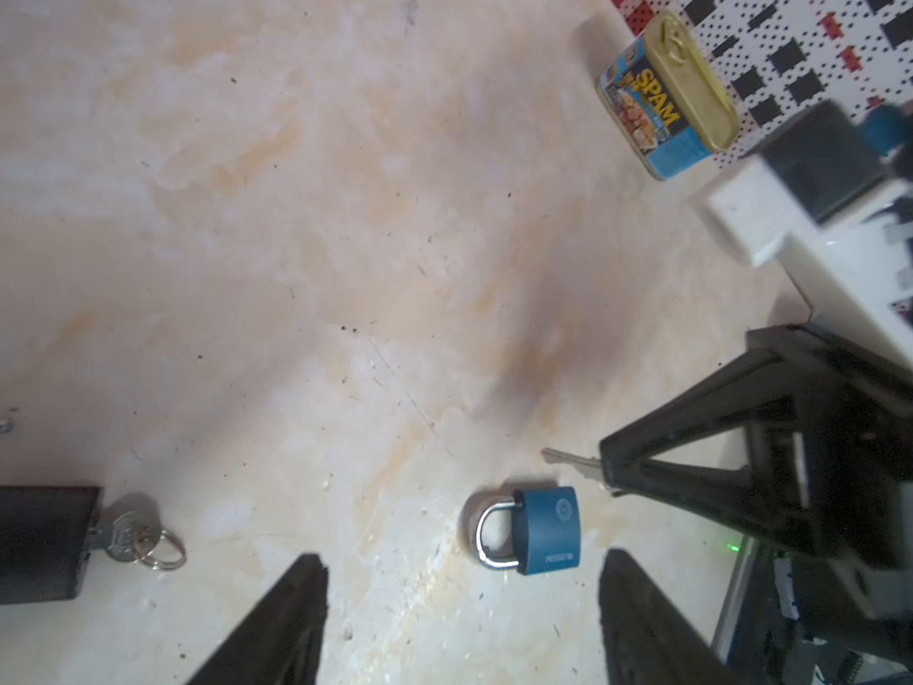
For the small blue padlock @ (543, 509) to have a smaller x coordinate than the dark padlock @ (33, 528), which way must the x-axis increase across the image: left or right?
Left.
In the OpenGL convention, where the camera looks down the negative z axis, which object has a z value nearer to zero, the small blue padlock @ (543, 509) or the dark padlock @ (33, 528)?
The dark padlock.
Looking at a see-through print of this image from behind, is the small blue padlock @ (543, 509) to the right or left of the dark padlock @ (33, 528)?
Left.
